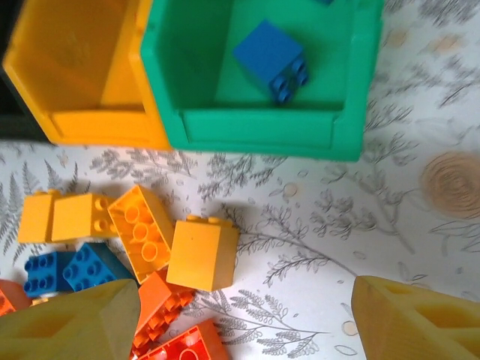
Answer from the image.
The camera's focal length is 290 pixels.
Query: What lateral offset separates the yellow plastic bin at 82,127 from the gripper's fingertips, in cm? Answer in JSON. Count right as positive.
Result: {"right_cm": -12.3}
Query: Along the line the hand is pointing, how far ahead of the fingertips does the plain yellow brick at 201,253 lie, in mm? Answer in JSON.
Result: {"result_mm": 71}
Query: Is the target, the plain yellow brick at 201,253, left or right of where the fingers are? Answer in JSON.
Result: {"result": "left"}
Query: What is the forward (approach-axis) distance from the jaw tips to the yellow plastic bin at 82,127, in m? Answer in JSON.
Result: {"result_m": 0.151}
